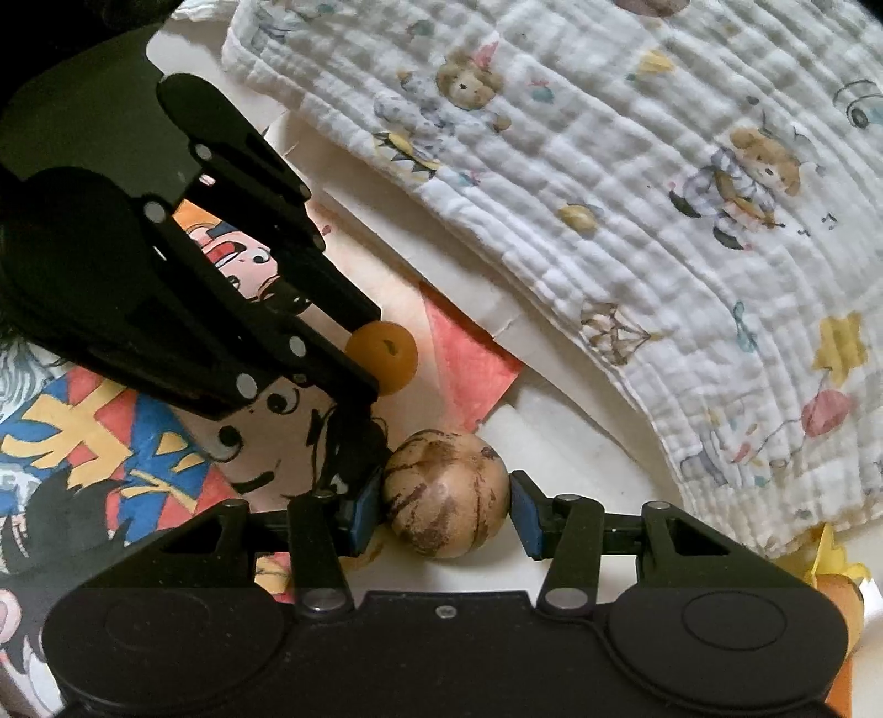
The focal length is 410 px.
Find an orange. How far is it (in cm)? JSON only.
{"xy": [387, 354], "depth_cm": 16.8}
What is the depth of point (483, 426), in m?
0.22
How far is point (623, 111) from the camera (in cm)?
12.5
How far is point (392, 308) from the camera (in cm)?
23.3
